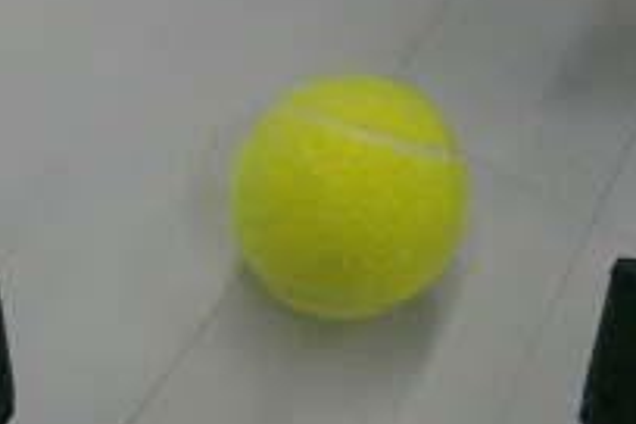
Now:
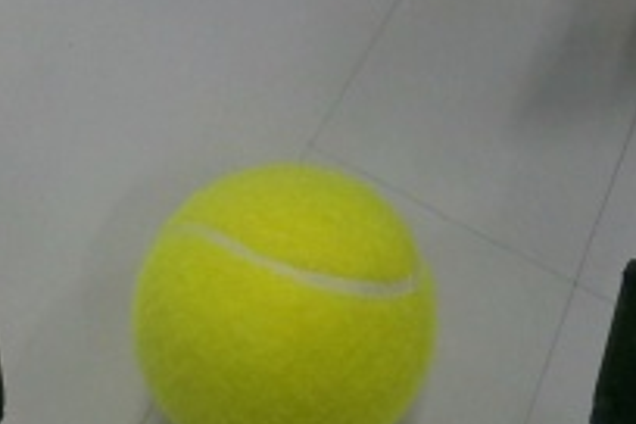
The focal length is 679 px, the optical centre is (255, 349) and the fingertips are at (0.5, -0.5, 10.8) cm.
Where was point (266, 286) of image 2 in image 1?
[337, 139]
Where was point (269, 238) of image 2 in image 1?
[341, 109]
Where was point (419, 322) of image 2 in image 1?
[452, 184]
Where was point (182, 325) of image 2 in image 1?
[272, 173]
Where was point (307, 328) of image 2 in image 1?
[366, 169]
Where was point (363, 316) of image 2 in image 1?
[409, 166]
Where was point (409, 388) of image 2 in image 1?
[444, 239]
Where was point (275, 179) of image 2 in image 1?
[347, 78]
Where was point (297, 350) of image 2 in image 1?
[359, 186]
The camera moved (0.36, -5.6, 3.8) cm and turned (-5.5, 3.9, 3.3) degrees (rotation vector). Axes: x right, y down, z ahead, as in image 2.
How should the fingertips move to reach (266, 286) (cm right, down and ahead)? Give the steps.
Same point in image 1: (337, 139)
Lens distortion: small
Corrected for the turn = (337, 139) rotated by (5.5, -3.9, -3.3) degrees = (278, 63)
Parallax in y = 63 - 286 = -223 px
Pixels from centre = 63 - 349 = -286 px
Depth = (focal length * move down - pixels from centre * move ahead) / parallax = (679 * (-5.6) - (-286) * 3.8) / (-223) = (-3802.4 - (-1086.8)) / (-223) = -2715.6 / (-223) = 12.2 cm
Right of the camera = (x - centre x) * depth / focal length = (266 - 255) * 12.2 / 679 = 0.2 cm
Down from the camera = (y - centre y) * depth / focal length = (286 - 349) * 12.2 / 679 = -1.1 cm
From the fingertips = (right, down, depth) - fingertips = (0.2, -1.1, 12.2) - (0.5, -0.5, 10.8) = (-0.3, -0.6, 1.4) cm
Between the fingers? no
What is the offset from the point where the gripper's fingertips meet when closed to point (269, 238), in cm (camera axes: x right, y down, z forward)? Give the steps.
Same point in image 1: (341, 109)
Lens distortion: small
Corrected for the turn = (341, 109) rotated by (5.5, -3.9, -3.3) degrees = (281, 31)
Parallax in y = 31 - 238 = -207 px
Pixels from centre = 31 - 349 = -318 px
Depth = (focal length * move down - pixels from centre * move ahead) / parallax = (679 * (-5.6) - (-318) * 3.8) / (-207) = (-3802.4 - (-1208.4)) / (-207) = -2594 / (-207) = 12.5 cm
Right of the camera = (x - centre x) * depth / focal length = (269 - 255) * 12.5 / 679 = 0.3 cm
Down from the camera = (y - centre y) * depth / focal length = (238 - 349) * 12.5 / 679 = -2.0 cm
From the fingertips = (right, down, depth) - fingertips = (0.3, -2.0, 12.5) - (0.5, -0.5, 10.8) = (-0.2, -1.5, 1.7) cm
Between the fingers? no
